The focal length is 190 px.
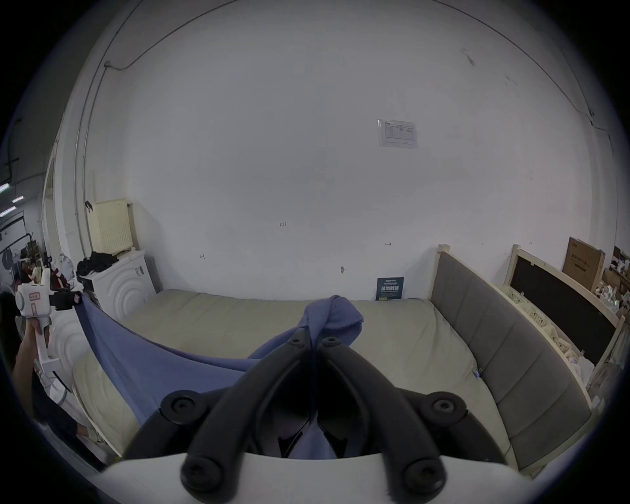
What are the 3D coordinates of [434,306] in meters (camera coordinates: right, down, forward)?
(0.696, 0.312, 0.910)

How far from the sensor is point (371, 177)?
3.044ft

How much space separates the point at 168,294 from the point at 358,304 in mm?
1403

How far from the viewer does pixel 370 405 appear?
0.047 m

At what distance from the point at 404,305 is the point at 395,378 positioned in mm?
526

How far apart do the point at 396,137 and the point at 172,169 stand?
4.873ft

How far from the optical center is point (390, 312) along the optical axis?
3.073 feet

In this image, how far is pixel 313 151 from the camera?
913mm

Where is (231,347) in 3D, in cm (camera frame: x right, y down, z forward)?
(-38.4, 43.6, 73.2)

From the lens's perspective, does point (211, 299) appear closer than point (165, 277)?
Yes

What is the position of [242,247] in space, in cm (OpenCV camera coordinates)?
(-46.1, -2.9, 113.1)

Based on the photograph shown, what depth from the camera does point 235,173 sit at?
98.7 cm

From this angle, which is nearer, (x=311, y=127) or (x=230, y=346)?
(x=230, y=346)

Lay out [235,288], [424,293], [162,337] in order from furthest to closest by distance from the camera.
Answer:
[235,288] → [424,293] → [162,337]

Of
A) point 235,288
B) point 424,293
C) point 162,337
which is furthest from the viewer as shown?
point 235,288

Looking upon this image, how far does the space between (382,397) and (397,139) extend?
112.4cm

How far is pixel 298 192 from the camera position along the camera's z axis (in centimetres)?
99.6

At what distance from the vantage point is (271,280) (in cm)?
118.4

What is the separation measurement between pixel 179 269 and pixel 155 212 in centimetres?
51.3

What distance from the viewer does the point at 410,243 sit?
1.021 m

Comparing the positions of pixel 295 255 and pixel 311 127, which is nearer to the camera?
pixel 311 127

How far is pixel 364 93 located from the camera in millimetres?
767

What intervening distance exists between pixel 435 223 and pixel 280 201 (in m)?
0.929
